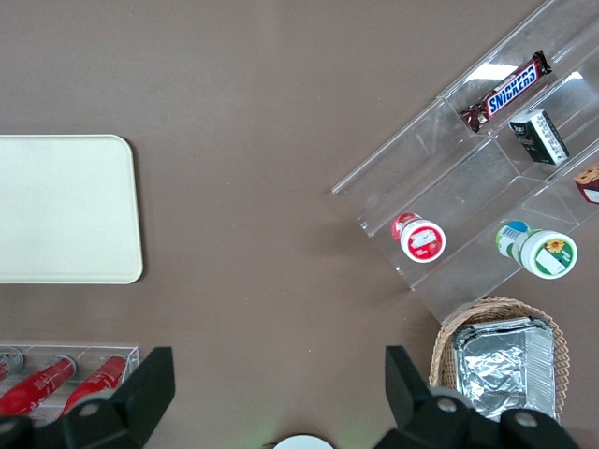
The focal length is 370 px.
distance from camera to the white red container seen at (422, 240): 17.0 in
